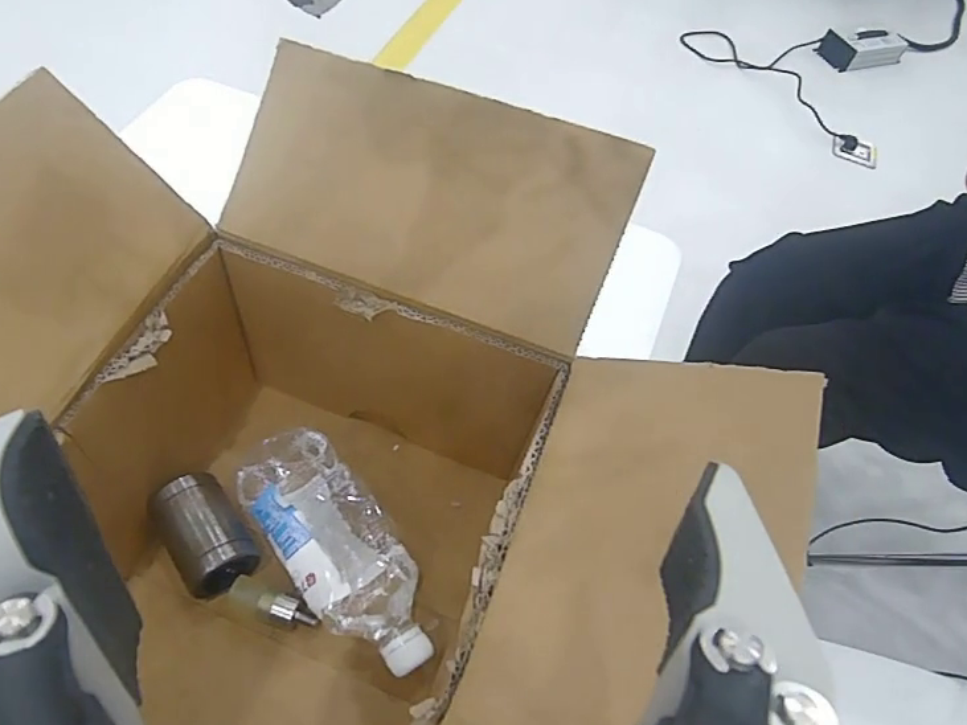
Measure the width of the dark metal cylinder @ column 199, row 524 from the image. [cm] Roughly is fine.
approx. 5 cm
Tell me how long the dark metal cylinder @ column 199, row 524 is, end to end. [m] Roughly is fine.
approx. 0.08 m
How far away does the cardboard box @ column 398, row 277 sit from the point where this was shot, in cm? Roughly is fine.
approx. 37 cm
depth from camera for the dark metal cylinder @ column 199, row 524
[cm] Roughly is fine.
approx. 41 cm
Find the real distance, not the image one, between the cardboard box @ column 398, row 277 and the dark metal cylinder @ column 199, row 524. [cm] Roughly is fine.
approx. 20 cm
